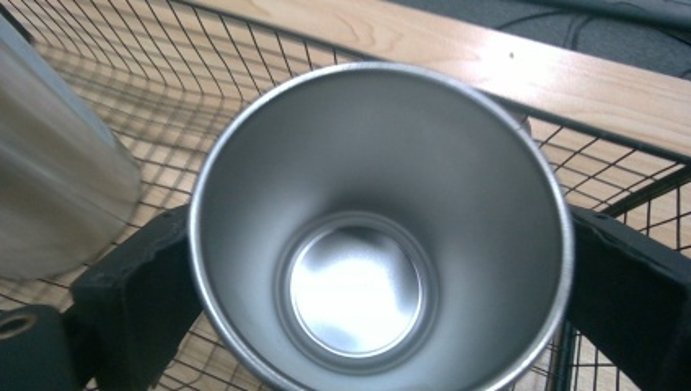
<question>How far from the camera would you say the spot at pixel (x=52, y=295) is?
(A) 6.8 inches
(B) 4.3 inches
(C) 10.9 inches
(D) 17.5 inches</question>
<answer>(A) 6.8 inches</answer>
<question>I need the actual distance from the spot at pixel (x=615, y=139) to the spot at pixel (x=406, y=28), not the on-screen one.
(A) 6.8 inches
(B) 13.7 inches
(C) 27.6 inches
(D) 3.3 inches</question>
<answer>(A) 6.8 inches</answer>
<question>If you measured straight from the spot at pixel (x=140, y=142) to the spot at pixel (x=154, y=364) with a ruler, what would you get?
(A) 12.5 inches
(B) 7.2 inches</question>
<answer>(B) 7.2 inches</answer>
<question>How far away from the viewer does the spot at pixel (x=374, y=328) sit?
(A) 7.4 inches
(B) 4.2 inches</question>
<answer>(B) 4.2 inches</answer>
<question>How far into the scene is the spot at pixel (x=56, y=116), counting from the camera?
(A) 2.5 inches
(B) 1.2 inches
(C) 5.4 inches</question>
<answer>(C) 5.4 inches</answer>
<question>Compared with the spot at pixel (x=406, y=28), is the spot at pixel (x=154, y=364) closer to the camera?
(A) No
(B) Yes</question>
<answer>(B) Yes</answer>
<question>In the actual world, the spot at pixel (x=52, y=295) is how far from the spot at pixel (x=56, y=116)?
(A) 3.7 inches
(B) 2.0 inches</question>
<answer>(A) 3.7 inches</answer>
